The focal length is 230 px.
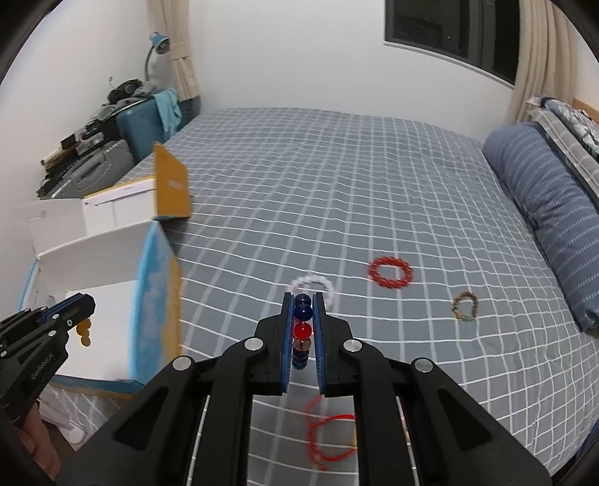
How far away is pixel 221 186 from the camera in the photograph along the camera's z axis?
0.59 metres

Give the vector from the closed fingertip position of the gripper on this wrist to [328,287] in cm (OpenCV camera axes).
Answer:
(3.3, 2.9, 21.4)

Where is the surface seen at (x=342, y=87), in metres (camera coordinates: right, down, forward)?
(0.169, -0.720, 0.875)

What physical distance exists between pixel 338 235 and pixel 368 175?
290 millimetres

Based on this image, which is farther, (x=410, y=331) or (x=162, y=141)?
(x=162, y=141)

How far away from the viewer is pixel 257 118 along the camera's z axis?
914mm

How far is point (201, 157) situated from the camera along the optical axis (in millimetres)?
737

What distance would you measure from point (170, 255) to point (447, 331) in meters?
0.44

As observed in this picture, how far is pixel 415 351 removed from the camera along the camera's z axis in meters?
0.27

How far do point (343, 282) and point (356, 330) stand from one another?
3.39 inches

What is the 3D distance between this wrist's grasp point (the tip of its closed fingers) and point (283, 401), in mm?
184

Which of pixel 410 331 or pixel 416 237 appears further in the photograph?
pixel 416 237

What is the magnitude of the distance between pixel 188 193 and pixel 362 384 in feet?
1.75

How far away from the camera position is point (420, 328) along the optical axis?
0.29 m

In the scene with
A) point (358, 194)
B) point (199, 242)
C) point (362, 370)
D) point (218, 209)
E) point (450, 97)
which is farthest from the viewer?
point (450, 97)

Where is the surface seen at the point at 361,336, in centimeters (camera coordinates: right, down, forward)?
(7.6, 12.5, 28.6)

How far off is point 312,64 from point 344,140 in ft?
1.46

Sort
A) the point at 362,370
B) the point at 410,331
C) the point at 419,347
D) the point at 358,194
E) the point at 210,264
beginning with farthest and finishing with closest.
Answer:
the point at 358,194, the point at 210,264, the point at 410,331, the point at 419,347, the point at 362,370

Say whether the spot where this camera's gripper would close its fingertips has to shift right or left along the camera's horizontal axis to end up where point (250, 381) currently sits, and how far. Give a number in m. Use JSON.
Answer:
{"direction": "left", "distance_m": 0.018}

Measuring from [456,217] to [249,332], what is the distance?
552mm

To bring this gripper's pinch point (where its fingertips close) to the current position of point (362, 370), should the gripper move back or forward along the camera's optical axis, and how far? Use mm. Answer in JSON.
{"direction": "back", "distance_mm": 69}

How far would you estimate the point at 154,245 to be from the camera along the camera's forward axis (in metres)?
0.26

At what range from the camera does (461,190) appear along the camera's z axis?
0.61 m

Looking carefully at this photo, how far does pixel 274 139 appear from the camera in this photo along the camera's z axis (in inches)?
31.75

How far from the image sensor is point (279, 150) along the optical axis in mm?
748

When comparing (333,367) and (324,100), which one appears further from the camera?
(324,100)

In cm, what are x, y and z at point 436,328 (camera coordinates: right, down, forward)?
(19.6, 12.7, 28.9)
